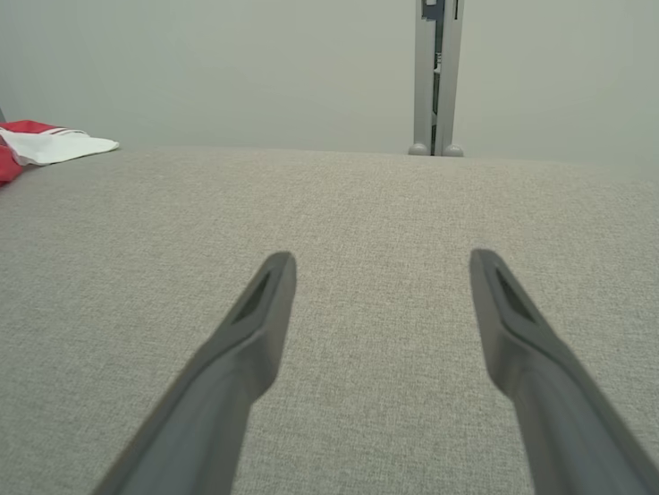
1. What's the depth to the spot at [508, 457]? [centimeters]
20.9 cm
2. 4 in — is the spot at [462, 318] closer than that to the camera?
no
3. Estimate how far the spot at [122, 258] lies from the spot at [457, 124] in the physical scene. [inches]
26.6 in
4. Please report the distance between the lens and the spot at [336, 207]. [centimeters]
39.7 cm
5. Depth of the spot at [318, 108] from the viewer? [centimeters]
88.6 cm
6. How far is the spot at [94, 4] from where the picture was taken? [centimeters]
88.0 cm
